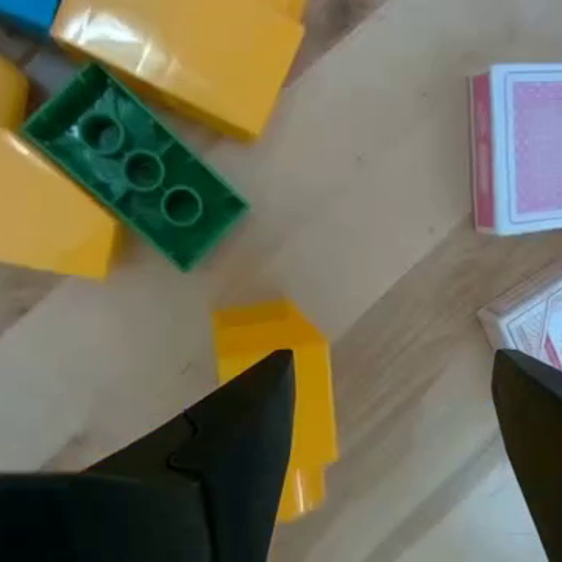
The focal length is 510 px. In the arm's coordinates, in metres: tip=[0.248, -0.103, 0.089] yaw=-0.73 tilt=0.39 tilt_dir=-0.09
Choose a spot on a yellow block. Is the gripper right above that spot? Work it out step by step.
Yellow block: pixel (261, 328)
Where the gripper would land: (305, 304)
Gap right in the image ≈ -0.022 m
Gap up in the image ≈ -0.002 m
Image right, in the arm's axes = (cos(yaw), sin(yaw)) = (cos(-0.73), sin(-0.73)) = (0.745, -0.667)
Image up, in the arm's axes = (-sin(yaw), cos(yaw)) = (0.667, 0.745)
Move = gap right * image right + gap up * image up = -0.022 * (0.745, -0.667) + (-0.002) * (0.667, 0.745) = (-0.018, 0.013) m
Goal = tip + move = (0.248, -0.103) + (-0.018, 0.013) = (0.230, -0.090) m
Distance to move = sqrt((-0.018)^2 + 0.013^2) = 0.022 m
Lined up (within 0.02 m)? 0.022 >= 0.02, so no
